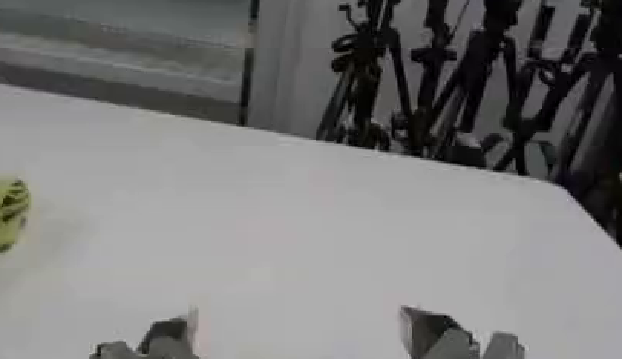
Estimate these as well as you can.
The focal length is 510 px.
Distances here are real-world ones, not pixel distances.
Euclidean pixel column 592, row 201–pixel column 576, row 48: 40.6 centimetres
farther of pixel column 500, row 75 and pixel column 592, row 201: pixel column 500, row 75
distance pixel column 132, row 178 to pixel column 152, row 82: 66.8 centimetres
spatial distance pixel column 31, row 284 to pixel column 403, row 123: 100.4 centimetres
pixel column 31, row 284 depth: 31.5 centimetres
